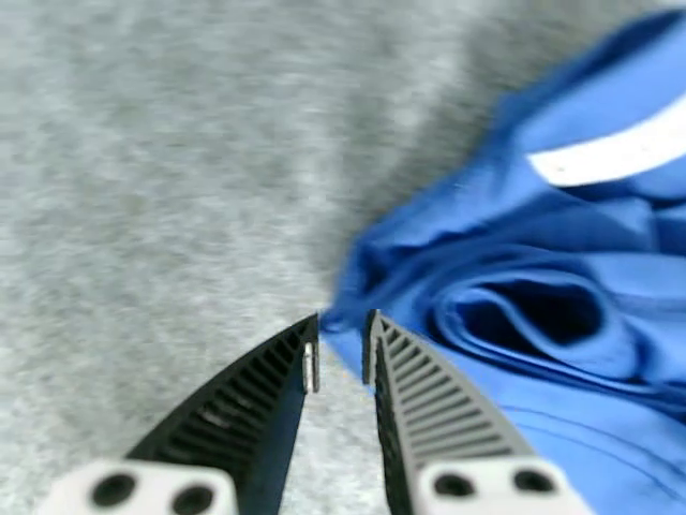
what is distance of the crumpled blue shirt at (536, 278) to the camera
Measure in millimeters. 119 mm
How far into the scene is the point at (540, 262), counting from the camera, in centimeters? 12.0 cm
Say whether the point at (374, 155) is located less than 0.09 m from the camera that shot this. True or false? False
